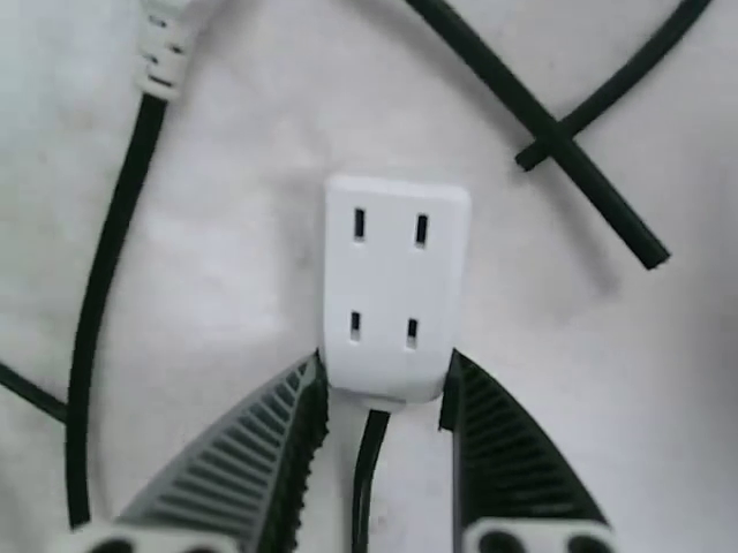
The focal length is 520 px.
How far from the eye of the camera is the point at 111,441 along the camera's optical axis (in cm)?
14.6

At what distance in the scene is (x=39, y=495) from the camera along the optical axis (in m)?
0.154

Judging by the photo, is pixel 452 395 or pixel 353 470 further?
pixel 353 470

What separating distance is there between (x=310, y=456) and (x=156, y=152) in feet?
0.248

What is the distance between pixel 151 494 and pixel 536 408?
3.69 inches

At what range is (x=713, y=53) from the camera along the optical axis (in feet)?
0.347

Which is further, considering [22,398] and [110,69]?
[22,398]

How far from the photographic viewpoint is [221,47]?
0.111 m

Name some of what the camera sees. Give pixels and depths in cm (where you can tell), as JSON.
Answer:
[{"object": "black cable", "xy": [506, 86]}, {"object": "outlet block", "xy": [396, 277], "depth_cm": 10.1}]

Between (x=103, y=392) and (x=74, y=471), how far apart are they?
2.3 centimetres

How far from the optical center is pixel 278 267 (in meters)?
0.127

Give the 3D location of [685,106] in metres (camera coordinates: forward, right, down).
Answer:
(0.109, 0.066, -0.035)

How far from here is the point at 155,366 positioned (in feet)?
0.451

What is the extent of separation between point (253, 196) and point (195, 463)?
2.36 inches

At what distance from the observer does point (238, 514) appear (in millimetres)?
80

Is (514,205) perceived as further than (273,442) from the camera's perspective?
Yes

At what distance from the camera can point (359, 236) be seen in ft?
0.332

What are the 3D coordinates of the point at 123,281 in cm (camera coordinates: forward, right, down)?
(13.0, -6.1, 0.2)
